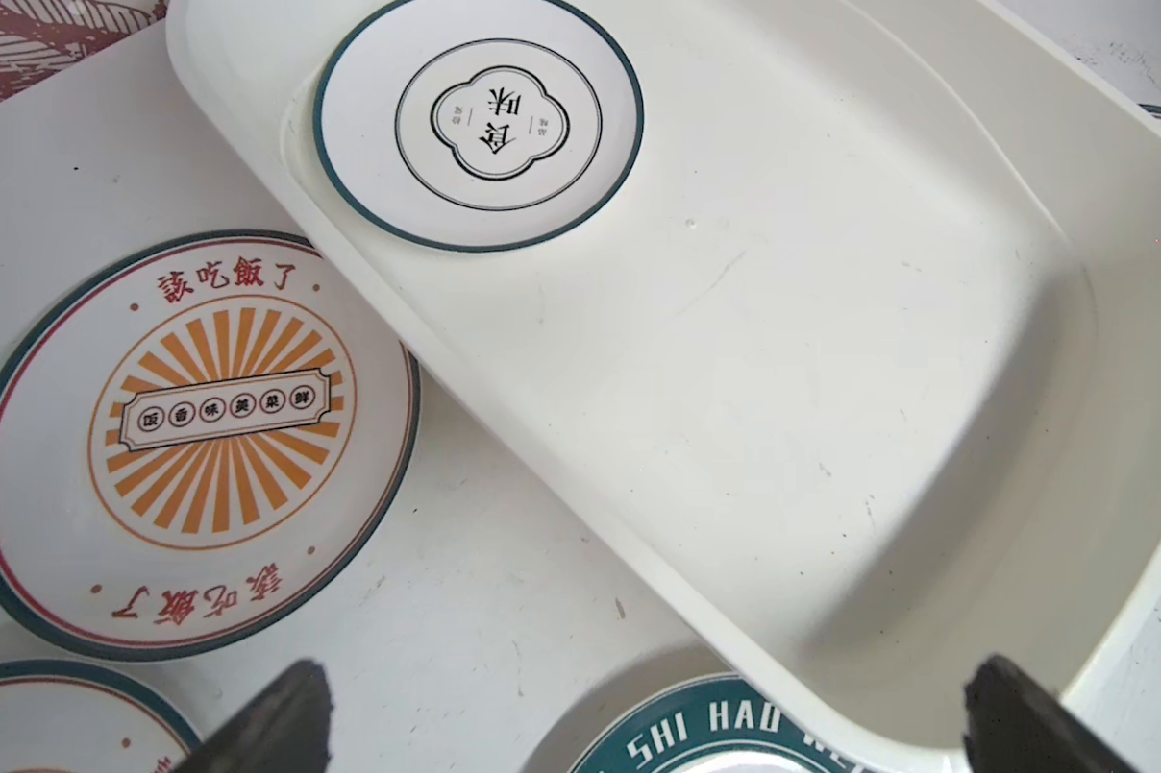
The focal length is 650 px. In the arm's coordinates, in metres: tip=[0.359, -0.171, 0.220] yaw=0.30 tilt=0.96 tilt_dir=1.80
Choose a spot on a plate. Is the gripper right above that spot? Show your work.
Plate: at (186, 457)
Spot straight below the gripper: (595, 689)
Offset right in the picture ≈ -0.185 m
Offset up in the picture ≈ 0.089 m
Picture right, in the arm's axes = (cos(yaw), sin(yaw)) = (cos(0.30), sin(0.30)) = (0.955, 0.296)
Picture up, in the arm's axes = (-sin(yaw), cos(yaw)) = (-0.296, 0.955)
Move = offset right × picture right + offset up × picture up = -0.185 × (0.955, 0.296) + 0.089 × (-0.296, 0.955) = (-0.203, 0.030) m
New position = tip + move = (0.359, -0.171) + (-0.203, 0.030) = (0.156, -0.141) m
Length of the move = √((-0.203)² + 0.030²) = 0.205 m
Lined up (within 0.02 m)? 0.205 ≥ 0.02, so no
